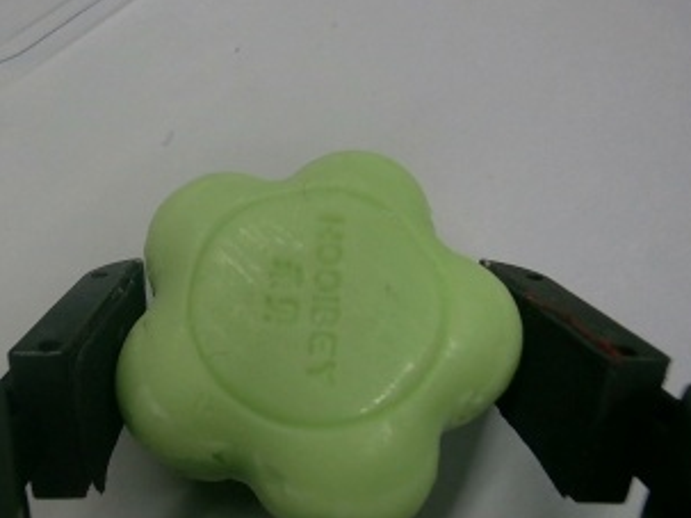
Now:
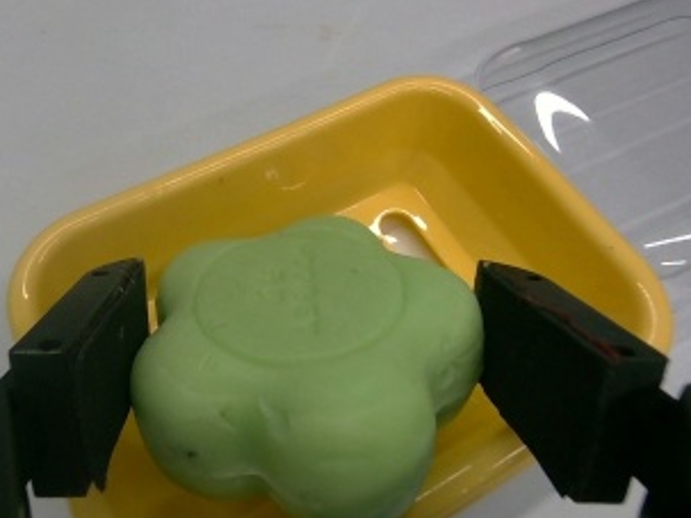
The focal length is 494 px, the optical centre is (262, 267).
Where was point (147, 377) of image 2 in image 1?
moved
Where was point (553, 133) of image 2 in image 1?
out of view
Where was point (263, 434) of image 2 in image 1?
moved
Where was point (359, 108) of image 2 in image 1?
out of view
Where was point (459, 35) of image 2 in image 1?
out of view
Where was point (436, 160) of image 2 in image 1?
out of view
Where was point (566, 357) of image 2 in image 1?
on the gripper
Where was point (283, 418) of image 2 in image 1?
moved
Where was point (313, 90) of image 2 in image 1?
out of view
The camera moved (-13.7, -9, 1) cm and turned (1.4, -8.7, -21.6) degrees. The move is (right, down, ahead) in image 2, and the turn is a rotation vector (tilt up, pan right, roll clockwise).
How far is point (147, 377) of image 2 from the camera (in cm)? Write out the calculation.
In image 1: it moved, so can't triangulate
Estimated depth ≈ 7.3 cm
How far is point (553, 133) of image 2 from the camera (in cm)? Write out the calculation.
In image 1: out of view, so can't triangulate
Estimated depth ≈ 17.0 cm
